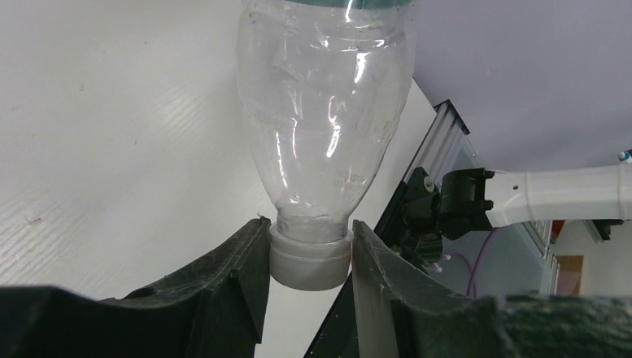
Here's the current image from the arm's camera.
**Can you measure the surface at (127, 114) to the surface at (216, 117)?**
approx. 9.5 cm

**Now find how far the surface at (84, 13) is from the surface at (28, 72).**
approx. 8.4 cm

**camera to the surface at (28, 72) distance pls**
approx. 31.4 cm

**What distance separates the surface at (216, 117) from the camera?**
approx. 41.6 cm

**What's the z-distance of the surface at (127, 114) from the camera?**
approx. 35.6 cm

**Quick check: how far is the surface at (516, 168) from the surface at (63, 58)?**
approx. 84.4 cm

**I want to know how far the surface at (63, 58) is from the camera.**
approx. 33.3 cm

